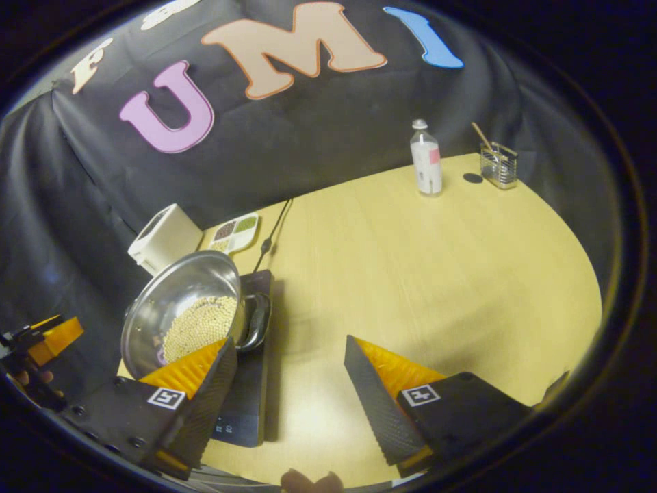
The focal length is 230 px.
<question>depth of the cooktop @ (248, 390)
A: 24.9 inches
B: 8.3 inches
C: 14.4 inches</question>
<answer>B</answer>
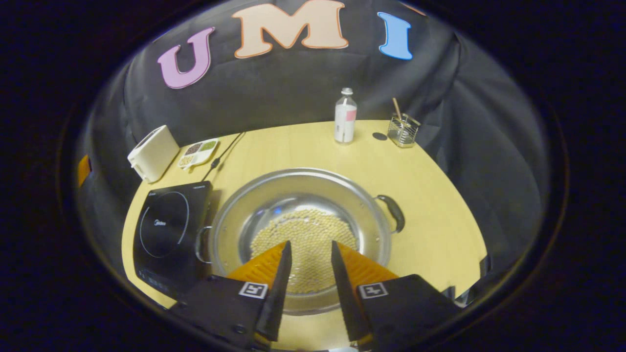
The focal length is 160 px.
<question>depth of the steel pot @ (298, 195)
A: 8.3 inches
B: 5.7 inches
C: 12.0 inches</question>
<answer>C</answer>
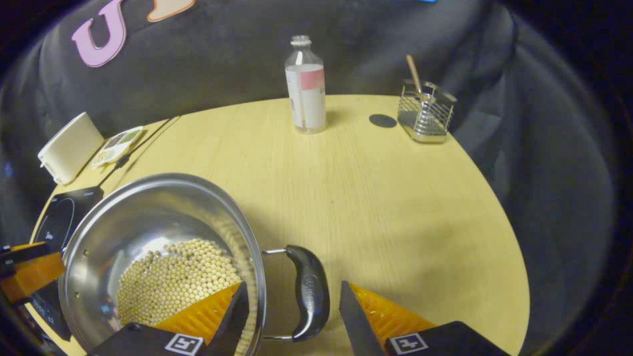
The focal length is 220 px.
<question>depth of the small dark disc @ (383, 120)
A: 7.6 inches
B: 16.3 inches</question>
<answer>B</answer>
